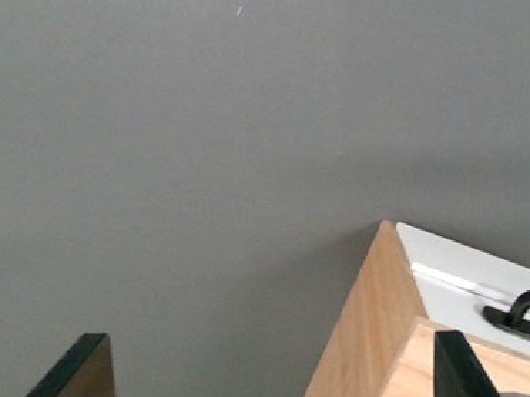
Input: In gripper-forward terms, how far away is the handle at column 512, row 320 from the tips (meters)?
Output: Something like 0.250 meters.
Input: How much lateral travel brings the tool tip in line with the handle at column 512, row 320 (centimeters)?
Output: 16.5 centimeters right.
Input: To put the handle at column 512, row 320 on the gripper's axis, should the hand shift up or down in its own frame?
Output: The gripper should go down.
